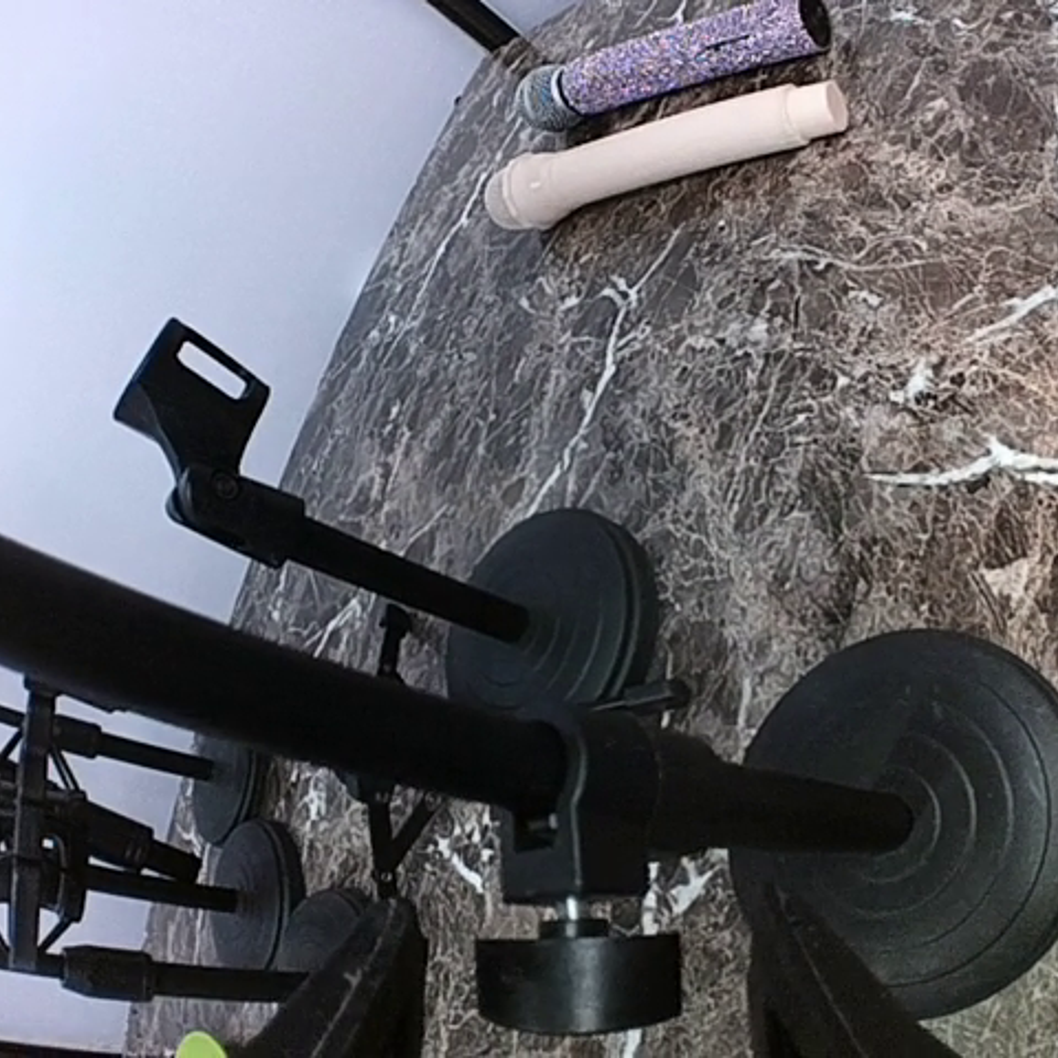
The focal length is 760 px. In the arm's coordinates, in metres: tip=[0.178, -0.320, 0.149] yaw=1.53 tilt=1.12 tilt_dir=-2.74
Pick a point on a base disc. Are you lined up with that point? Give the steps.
Base disc: at (935, 717)
Where the gripper would land if it went straight down: (586, 932)
Gap right in the image ~ 0.020 m
Gap up in the image ~ 0.049 m
Image right, in the arm's axes = (cos(yaw), sin(yaw)) = (cos(1.53), sin(1.53)) = (0.041, 0.999)
Image up, in the arm's axes = (-sin(yaw), cos(yaw)) = (-0.999, 0.041)
Move = gap right * image right + gap up * image up = 0.020 * (0.041, 0.999) + 0.049 * (-0.999, 0.041) = (-0.048, 0.022) m
Goal = tip + move = (0.178, -0.320) + (-0.048, 0.022) = (0.130, -0.298) m
Distance to move = sqrt((-0.048)**2 + 0.022**2) = 0.053 m
Lined up (within 0.02 m)? 0.053 >= 0.02, so no
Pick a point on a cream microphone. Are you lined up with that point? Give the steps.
Cream microphone: at (534, 188)
Where the gripper would land if it went straight down: (586, 932)
Gap right in the image ~ -0.114 m
Gap up in the image ~ 0.382 m
Image right, in the arm's axes = (cos(yaw), sin(yaw)) = (cos(1.53), sin(1.53)) = (0.041, 0.999)
Image up, in the arm's axes = (-sin(yaw), cos(yaw)) = (-0.999, 0.041)
Move = gap right * image right + gap up * image up = -0.114 * (0.041, 0.999) + 0.382 * (-0.999, 0.041) = (-0.386, -0.098) m
Goal = tip + move = (0.178, -0.320) + (-0.386, -0.098) = (-0.208, -0.418) m
Distance to move = sqrt((-0.386)**2 + (-0.098)**2) = 0.398 m
Lined up (within 0.02 m)? 0.398 >= 0.02, so no
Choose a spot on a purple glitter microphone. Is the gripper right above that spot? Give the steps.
Purple glitter microphone: at (770, 31)
Where the gripper would land if it went straight down: (586, 932)
Gap right in the image ~ 0.049 m
Gap up in the image ~ 0.389 m
Image right, in the arm's axes = (cos(yaw), sin(yaw)) = (cos(1.53), sin(1.53)) = (0.041, 0.999)
Image up, in the arm's axes = (-sin(yaw), cos(yaw)) = (-0.999, 0.041)
Move = gap right * image right + gap up * image up = 0.049 * (0.041, 0.999) + 0.389 * (-0.999, 0.041) = (-0.387, 0.065) m
Goal = tip + move = (0.178, -0.320) + (-0.387, 0.065) = (-0.209, -0.255) m
Distance to move = sqrt((-0.387)**2 + 0.065**2) = 0.392 m
Lined up (within 0.02 m)? 0.392 >= 0.02, so no
